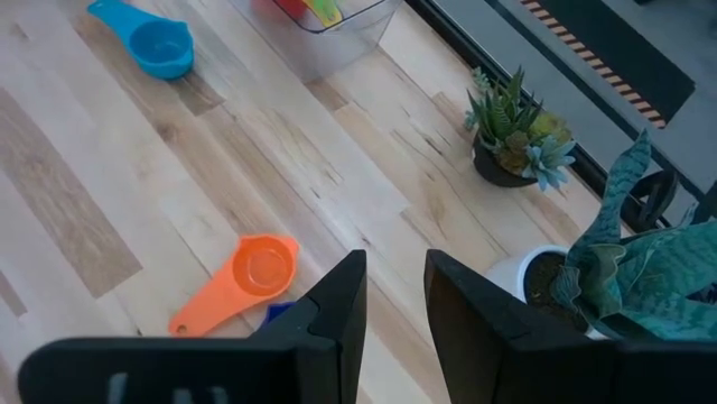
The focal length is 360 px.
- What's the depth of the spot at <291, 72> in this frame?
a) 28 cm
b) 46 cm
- b
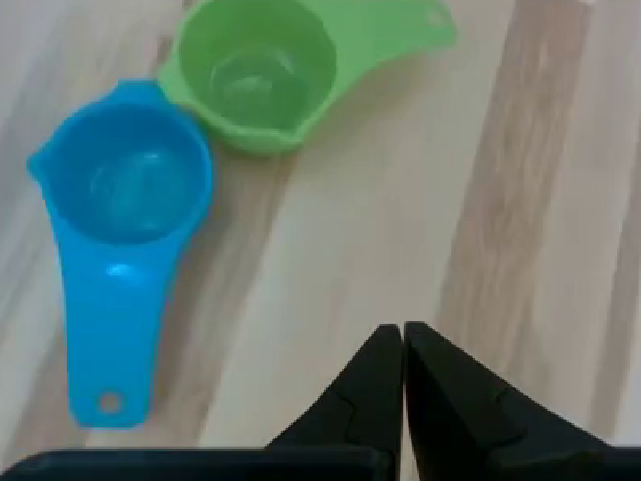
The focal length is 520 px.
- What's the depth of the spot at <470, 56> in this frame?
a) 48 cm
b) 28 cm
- b
